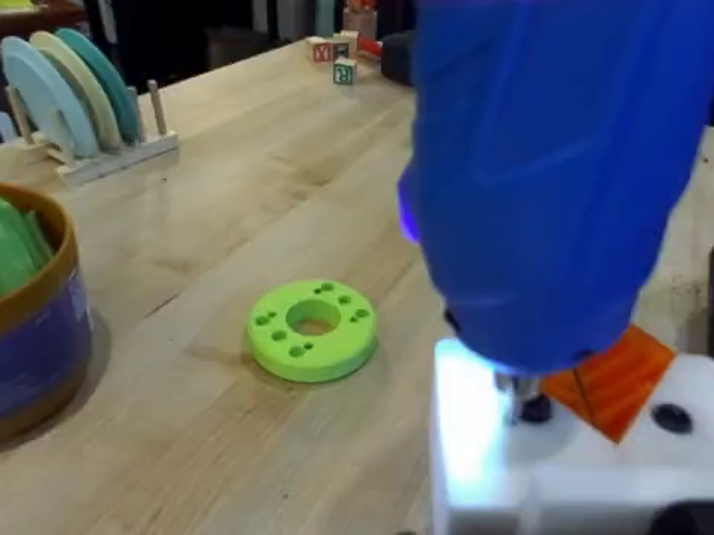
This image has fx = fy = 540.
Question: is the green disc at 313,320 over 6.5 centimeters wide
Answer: Yes.

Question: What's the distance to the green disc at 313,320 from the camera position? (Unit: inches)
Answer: 15.6 inches.

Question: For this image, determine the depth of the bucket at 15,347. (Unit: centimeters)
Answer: 26.5 centimeters.

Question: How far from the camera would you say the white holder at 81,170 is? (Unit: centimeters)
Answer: 51.2 centimeters.

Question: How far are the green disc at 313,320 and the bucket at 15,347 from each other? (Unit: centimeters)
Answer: 18.0 centimeters.

